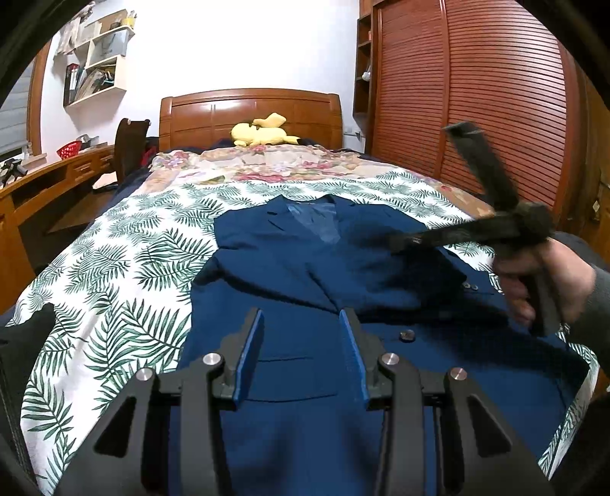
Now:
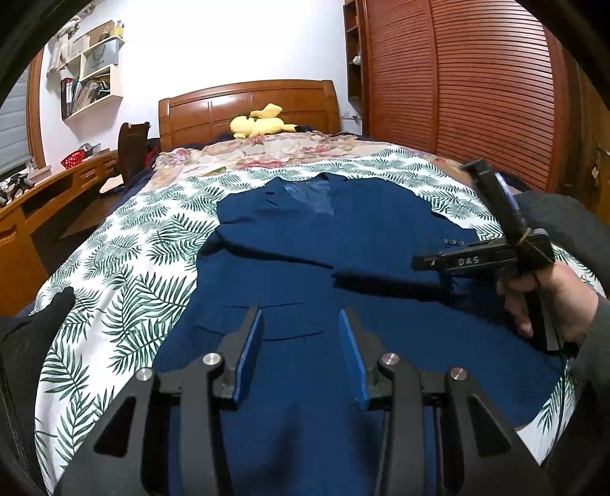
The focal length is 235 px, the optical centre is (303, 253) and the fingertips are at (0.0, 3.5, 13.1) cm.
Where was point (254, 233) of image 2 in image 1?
[255, 263]
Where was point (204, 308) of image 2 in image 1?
[200, 346]
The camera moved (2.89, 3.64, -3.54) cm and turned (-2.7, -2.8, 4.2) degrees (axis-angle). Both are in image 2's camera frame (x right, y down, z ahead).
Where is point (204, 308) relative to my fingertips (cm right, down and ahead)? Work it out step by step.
Same point in image 1: (200, 346)
Lens distortion: too large to triangulate
Estimated depth ≈ 23.3 cm
Right of the camera ≈ -10.7 cm
Down from the camera ≈ 6.0 cm
Offset = (right, down, depth) - fingertips = (-10.7, 6.0, 23.3) - (0.0, 3.5, 13.1) = (-10.7, 2.5, 10.2) cm
Between the fingers? no
